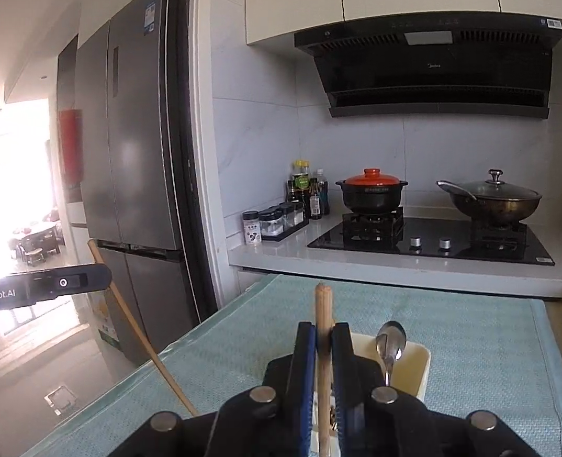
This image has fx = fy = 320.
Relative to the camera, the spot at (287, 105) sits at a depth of 1.340 m.
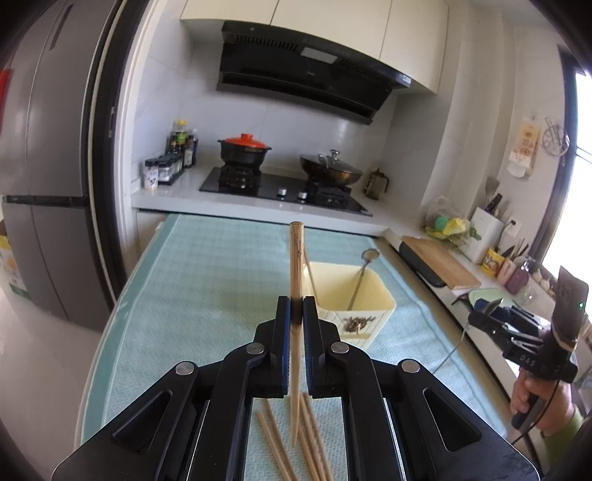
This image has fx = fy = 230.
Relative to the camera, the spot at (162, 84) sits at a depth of 0.640 m.
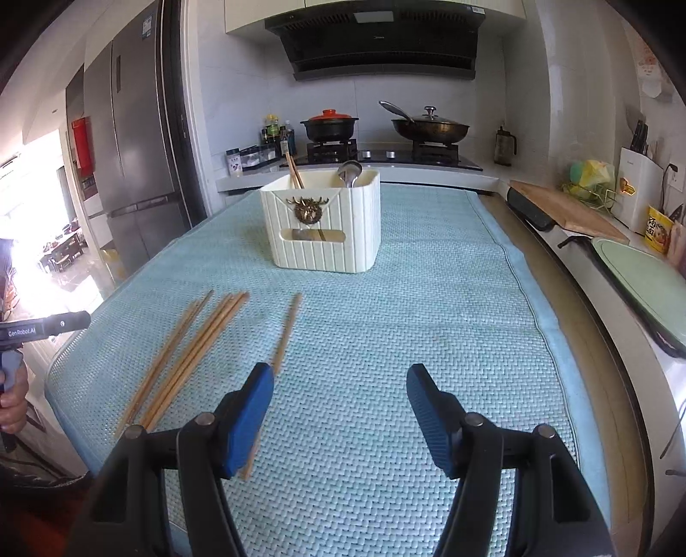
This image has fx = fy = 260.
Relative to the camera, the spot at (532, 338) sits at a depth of 0.242 m.
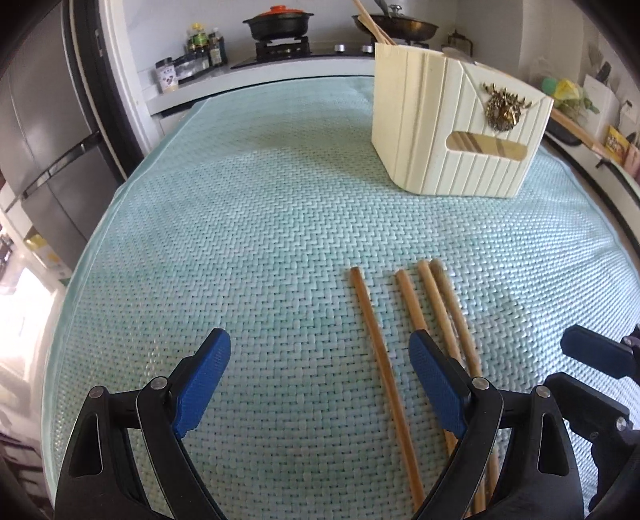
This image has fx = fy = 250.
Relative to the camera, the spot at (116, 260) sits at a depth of 0.178 m.
